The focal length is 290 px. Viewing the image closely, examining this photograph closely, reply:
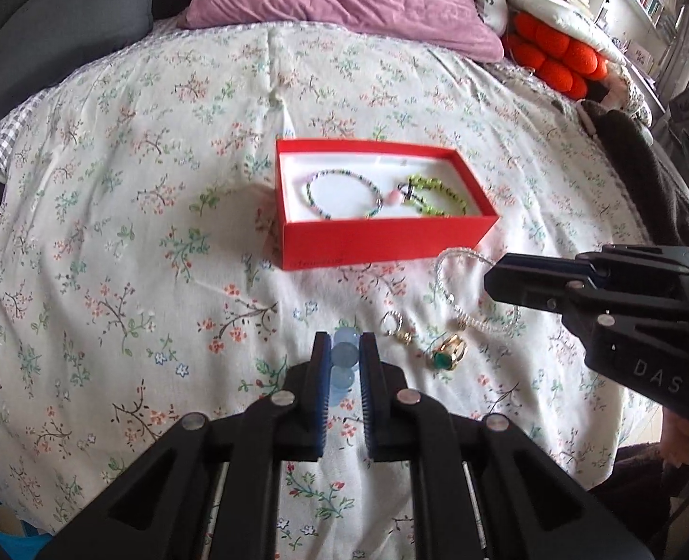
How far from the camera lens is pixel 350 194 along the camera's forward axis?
0.228 metres

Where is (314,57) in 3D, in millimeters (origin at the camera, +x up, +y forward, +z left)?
(330, 341, 45)

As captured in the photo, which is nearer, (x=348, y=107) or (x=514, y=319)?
(x=514, y=319)

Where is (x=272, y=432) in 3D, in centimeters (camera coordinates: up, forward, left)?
(-3.9, 6.6, 1.8)

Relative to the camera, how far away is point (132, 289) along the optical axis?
0.189 m

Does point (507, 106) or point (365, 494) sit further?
point (507, 106)

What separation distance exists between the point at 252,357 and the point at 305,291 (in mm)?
65

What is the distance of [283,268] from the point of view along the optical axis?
0.721ft

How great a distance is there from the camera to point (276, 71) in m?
0.321

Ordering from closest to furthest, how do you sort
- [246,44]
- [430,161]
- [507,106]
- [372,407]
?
1. [372,407]
2. [430,161]
3. [246,44]
4. [507,106]

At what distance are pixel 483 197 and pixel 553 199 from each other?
0.229m

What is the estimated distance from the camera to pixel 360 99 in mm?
348

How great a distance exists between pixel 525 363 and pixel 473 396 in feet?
0.207

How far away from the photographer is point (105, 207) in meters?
0.216

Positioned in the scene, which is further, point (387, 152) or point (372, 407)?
point (387, 152)

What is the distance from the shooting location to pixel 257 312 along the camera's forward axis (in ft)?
0.660

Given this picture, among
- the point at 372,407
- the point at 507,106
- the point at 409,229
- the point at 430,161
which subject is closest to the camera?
the point at 372,407

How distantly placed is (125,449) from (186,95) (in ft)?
1.351

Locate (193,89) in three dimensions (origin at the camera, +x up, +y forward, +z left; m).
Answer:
(0.260, 0.299, 0.209)

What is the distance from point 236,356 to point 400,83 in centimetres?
43.8

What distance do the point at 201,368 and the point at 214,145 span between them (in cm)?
22.7

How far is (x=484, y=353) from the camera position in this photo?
8.94 inches

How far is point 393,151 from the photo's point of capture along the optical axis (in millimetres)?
249
